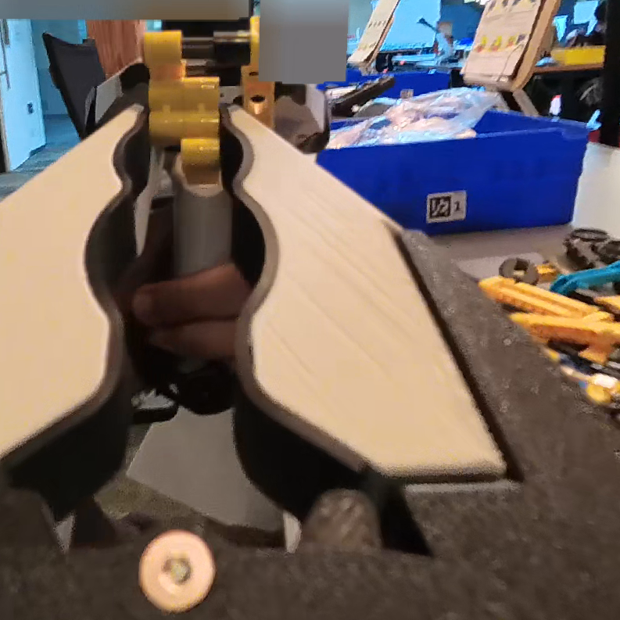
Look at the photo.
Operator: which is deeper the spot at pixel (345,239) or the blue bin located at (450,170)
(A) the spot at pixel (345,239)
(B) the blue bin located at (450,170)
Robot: B
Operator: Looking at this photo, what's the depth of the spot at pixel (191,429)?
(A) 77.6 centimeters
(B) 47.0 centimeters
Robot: B
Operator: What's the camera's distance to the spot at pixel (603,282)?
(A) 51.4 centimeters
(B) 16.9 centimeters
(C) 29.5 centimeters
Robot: A
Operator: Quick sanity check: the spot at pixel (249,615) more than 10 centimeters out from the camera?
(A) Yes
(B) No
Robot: B
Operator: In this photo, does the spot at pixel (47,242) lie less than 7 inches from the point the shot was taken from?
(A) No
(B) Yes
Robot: B
